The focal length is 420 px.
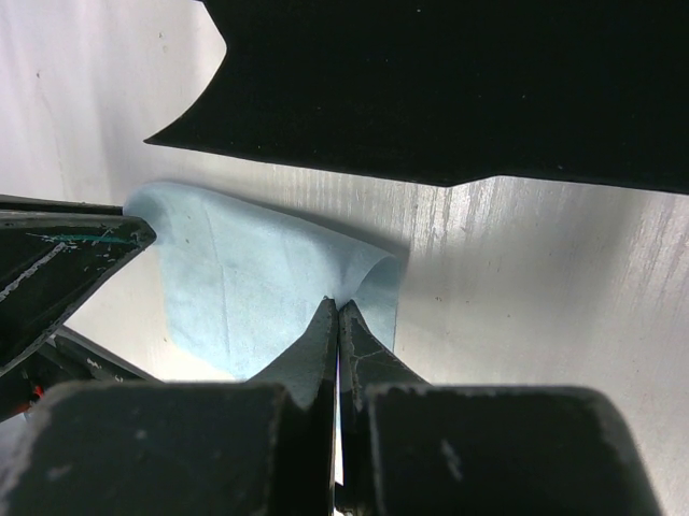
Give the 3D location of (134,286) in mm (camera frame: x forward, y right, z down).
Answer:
(245, -123, 16)

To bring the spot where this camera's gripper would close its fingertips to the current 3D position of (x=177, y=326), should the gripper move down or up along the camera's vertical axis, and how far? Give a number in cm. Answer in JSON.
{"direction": "down", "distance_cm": 2.0}

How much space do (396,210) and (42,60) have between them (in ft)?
0.752

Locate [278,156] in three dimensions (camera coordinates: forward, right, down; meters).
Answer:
(0.115, -0.018, -0.028)

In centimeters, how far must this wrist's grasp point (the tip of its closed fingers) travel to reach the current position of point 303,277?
2.4

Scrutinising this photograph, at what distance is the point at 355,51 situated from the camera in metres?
0.129

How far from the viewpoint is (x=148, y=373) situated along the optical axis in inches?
10.44

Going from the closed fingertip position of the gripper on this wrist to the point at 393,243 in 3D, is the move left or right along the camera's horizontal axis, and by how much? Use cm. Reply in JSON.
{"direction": "right", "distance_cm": 1.9}

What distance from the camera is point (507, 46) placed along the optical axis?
10.6 cm

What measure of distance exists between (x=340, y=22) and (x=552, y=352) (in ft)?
0.397

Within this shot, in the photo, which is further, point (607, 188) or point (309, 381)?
point (607, 188)

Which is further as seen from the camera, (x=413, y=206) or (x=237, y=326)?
(x=237, y=326)

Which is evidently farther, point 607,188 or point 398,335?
point 398,335

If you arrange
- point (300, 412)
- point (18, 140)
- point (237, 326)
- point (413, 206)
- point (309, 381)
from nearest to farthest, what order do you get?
1. point (300, 412)
2. point (309, 381)
3. point (413, 206)
4. point (237, 326)
5. point (18, 140)

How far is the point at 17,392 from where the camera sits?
327 millimetres

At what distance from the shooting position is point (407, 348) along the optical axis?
15.5 centimetres

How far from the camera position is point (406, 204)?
14.0cm

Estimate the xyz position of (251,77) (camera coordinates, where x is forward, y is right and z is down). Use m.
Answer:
(0.149, -0.033, -0.065)

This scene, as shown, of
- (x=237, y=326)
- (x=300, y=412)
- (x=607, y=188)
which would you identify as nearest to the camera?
(x=300, y=412)

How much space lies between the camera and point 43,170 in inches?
10.46

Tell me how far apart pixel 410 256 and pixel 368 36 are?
71mm

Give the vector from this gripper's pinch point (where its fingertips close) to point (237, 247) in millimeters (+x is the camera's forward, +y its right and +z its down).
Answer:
(35, -45, -22)

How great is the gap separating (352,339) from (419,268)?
0.049 meters

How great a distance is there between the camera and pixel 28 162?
0.900ft

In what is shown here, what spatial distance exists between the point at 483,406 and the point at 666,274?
0.336 feet

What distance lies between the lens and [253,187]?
6.87 inches

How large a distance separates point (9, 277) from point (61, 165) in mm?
121
